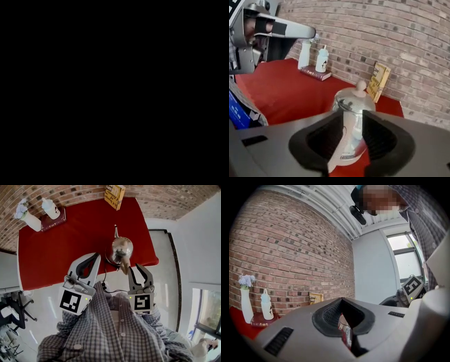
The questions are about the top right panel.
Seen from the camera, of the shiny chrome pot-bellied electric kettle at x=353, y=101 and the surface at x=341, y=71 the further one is the surface at x=341, y=71.
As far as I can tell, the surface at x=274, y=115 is 31.9 cm from the camera.
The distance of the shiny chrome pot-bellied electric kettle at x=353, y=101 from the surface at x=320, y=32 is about 77.1 cm.
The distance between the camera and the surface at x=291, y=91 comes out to 47.2 cm.
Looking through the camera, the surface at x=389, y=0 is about 37.9 cm away.
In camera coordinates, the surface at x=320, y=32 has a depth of 70.9 cm.
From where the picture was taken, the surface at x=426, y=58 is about 42.8 cm away.
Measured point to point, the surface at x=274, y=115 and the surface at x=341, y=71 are 57.2 cm apart.
